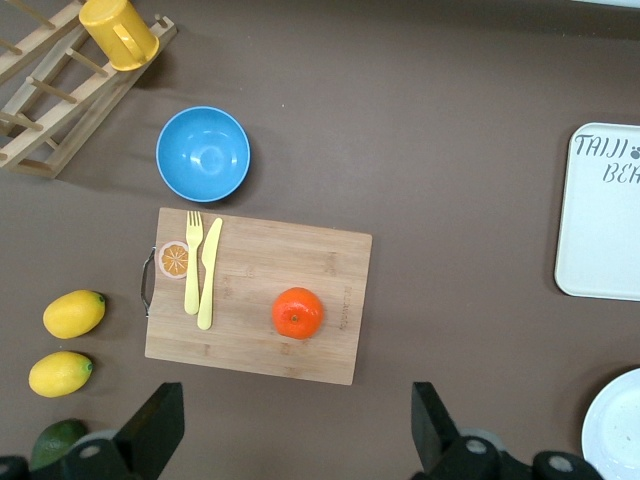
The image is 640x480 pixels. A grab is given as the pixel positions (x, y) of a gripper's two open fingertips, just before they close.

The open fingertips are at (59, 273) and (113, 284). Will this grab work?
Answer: No

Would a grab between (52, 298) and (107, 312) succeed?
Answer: Yes

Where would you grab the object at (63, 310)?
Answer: [[69, 286], [87, 339]]

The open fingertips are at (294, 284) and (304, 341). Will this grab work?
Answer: Yes

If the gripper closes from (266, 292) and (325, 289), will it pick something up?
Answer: No

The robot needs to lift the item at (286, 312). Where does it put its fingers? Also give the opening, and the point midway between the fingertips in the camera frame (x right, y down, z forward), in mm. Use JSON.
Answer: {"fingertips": [[268, 303], [326, 322]], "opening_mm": 90, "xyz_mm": [-38, 101, 574]}

